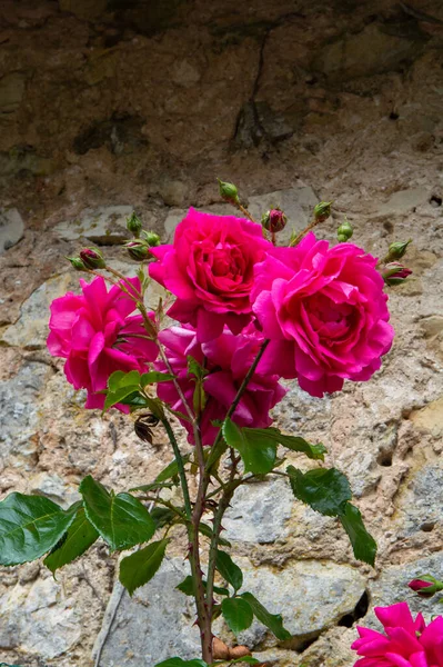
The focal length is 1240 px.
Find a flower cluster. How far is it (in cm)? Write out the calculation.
Pixel: (234, 319)
Endpoints: (51, 332), (384, 306)
Apparent span = √((384 - 51)² + (332 - 306)²) = 334 px
Actual span ≈ 20.9 cm
Distance = focal length · actual span / apparent span = 1240 · 20.9 / 334 = 77.6 cm
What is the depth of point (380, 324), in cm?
77.2
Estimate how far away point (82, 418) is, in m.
1.20
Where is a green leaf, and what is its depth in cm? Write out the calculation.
Pixel: (116, 516)
Endpoints: (80, 486), (147, 540)
Apparent span = √((147 - 80)² + (540 - 486)²) = 86 px
Actual span ≈ 5.2 cm
Distance = focal length · actual span / apparent span = 1240 · 5.2 / 86 = 75.0 cm
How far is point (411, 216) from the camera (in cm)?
127.4
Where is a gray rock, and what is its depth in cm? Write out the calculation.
Pixel: (261, 583)
Endpoints: (99, 636), (363, 583)
Apparent span = √((363 - 99)² + (636 - 583)²) = 269 px
Actual span ≈ 22.8 cm
Distance = focal length · actual span / apparent span = 1240 · 22.8 / 269 = 105.1 cm
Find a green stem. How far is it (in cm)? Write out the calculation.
Pixel: (242, 387)
Endpoints: (213, 446), (268, 339)
Apparent span = √((268 - 213)² + (446 - 339)²) = 120 px
Actual span ≈ 7.6 cm
Distance = focal length · actual span / apparent span = 1240 · 7.6 / 120 = 78.5 cm
